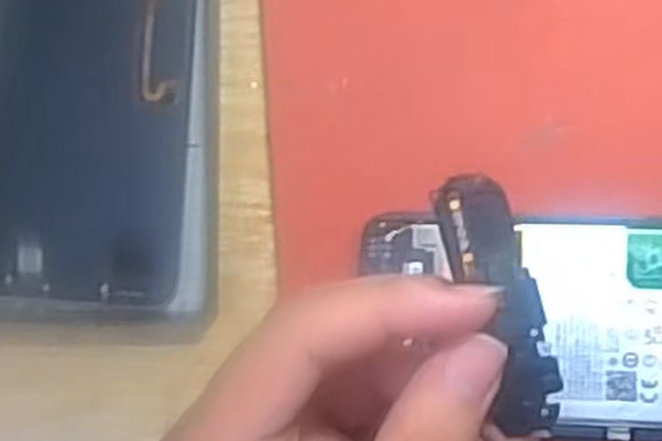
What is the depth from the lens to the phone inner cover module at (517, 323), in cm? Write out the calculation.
Edge pixels: (465, 174), (536, 436)
Actual size across the line of sight ≈ 6.8 cm
Apparent size = √((536 - 465)² + (436 - 174)²) = 271 px
Focal length ≈ 970 px
Depth = focal length × actual size / apparent size = 970 × 6.8 / 271 = 24.3 cm
